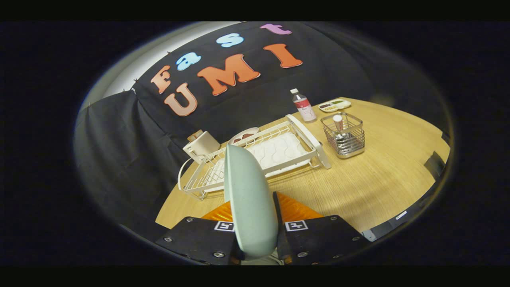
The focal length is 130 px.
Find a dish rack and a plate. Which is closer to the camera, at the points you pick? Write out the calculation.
Dish rack: pixel (284, 146), depth ≈ 42.4 cm
Plate: pixel (252, 130), depth ≈ 75.1 cm
Comparison: 42.4 < 75.1
Closer: dish rack
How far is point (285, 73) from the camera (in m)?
0.649
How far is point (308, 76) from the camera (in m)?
0.639
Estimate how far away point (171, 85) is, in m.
0.734
